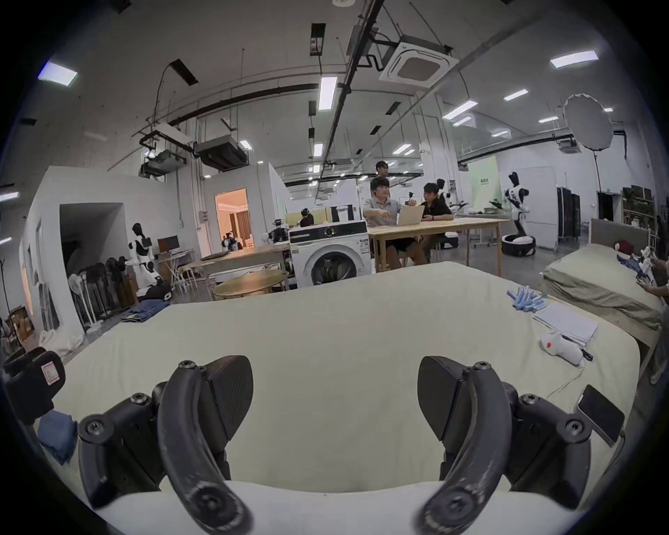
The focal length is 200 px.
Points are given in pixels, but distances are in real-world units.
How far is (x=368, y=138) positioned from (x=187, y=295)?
9908 millimetres

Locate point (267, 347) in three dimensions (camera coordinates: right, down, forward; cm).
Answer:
(-18.2, 21.8, 49.1)

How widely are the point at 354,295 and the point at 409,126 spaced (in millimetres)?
7934

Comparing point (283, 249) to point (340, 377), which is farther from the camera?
point (283, 249)

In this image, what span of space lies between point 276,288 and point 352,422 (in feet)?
5.128

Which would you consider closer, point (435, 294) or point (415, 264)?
point (435, 294)

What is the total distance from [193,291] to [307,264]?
10.863 ft

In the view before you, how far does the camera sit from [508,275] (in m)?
2.008

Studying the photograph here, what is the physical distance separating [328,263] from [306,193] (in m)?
7.641

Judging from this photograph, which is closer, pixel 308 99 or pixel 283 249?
pixel 283 249

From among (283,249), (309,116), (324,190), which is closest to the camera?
(283,249)

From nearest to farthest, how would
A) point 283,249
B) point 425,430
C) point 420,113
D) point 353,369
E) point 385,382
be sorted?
point 425,430, point 385,382, point 353,369, point 283,249, point 420,113

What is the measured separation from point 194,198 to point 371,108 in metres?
7.161

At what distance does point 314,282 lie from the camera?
1497 millimetres

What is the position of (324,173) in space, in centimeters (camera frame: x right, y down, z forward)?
(-42.9, -418.7, 824.1)

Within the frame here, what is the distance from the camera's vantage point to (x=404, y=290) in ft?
2.502

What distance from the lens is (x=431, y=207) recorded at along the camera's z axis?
7.408 ft

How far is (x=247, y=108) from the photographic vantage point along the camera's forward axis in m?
4.743

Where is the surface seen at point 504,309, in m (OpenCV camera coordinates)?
(0.536, 0.131, 0.464)

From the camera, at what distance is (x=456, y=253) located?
11.639 feet

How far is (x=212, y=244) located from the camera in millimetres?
5719

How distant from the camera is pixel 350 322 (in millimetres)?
581

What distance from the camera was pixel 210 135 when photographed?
17.100 feet
